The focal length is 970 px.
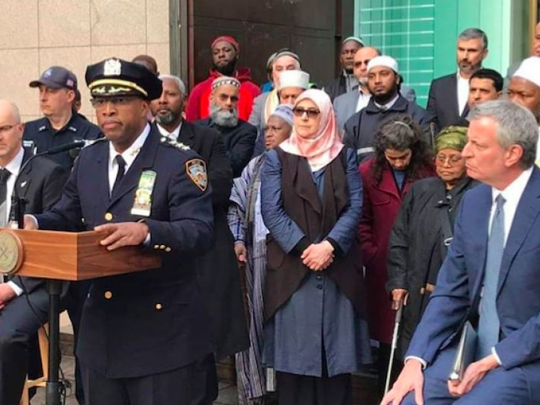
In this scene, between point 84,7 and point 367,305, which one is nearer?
point 367,305

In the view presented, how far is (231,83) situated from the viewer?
6653 mm

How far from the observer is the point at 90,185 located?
160 inches

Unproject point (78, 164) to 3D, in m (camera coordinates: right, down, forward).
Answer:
(-0.83, -0.16, 4.19)

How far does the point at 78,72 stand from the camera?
907cm

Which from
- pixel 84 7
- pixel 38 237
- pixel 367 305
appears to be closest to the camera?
pixel 38 237

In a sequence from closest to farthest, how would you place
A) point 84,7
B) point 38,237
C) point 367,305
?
point 38,237, point 367,305, point 84,7

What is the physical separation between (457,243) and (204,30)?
16.5ft

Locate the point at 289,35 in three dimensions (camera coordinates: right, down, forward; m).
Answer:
(0.18, -1.58, 9.17)

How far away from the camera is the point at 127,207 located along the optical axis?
3939 millimetres

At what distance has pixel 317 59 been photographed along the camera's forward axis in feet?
30.6

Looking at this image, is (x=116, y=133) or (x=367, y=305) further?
(x=367, y=305)

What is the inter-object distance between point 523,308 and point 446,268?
44cm

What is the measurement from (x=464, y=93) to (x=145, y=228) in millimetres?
3601

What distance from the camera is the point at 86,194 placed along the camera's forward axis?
4.07 m

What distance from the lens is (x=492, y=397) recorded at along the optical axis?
3.71 metres

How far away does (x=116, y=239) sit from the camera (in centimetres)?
358

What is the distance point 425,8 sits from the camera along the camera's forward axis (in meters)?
8.96

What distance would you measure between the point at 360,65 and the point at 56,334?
3.97 meters

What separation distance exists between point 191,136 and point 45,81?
126 cm

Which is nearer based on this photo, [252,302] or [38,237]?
[38,237]

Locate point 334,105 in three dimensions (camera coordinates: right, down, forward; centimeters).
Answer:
(47, -71, 708)

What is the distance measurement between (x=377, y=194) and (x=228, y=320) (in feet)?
3.78
